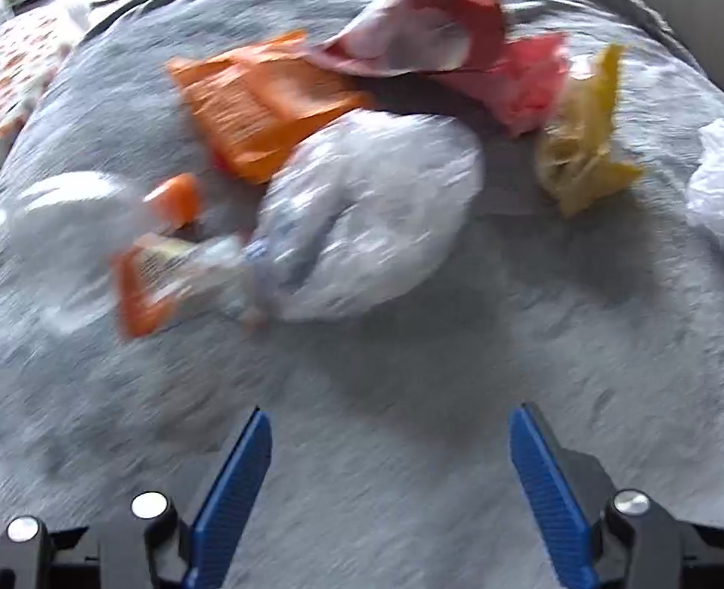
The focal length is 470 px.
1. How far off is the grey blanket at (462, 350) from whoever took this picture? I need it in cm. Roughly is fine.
23 cm
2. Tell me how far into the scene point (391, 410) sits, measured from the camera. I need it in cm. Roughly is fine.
21 cm
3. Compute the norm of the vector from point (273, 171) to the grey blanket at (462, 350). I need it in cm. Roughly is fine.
15 cm
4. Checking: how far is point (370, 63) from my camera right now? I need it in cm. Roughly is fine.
31 cm
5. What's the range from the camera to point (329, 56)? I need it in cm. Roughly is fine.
33 cm
